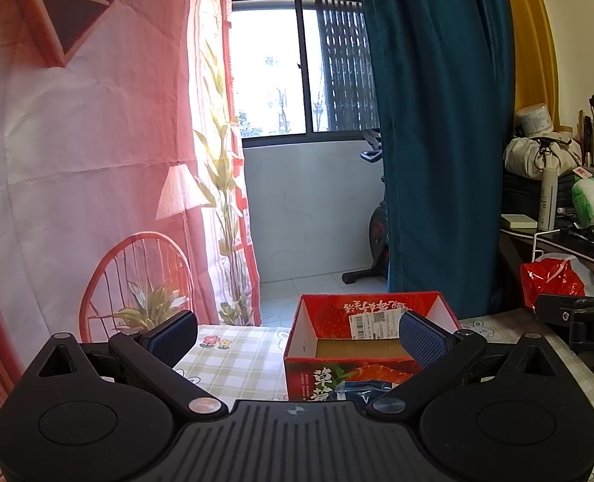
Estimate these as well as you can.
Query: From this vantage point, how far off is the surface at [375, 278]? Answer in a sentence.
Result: The surface at [375, 278] lies at roughly 2.16 metres from the camera.
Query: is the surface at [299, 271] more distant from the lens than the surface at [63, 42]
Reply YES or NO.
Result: YES
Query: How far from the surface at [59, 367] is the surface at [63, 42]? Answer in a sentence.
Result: Taking depth into account, the surface at [63, 42] and the surface at [59, 367] are 0.55 metres apart.
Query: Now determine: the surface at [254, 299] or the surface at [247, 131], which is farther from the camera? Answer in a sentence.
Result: For the surface at [254, 299] versus the surface at [247, 131], the deeper object is the surface at [247, 131].
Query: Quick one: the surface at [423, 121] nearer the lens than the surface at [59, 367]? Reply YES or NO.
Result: NO
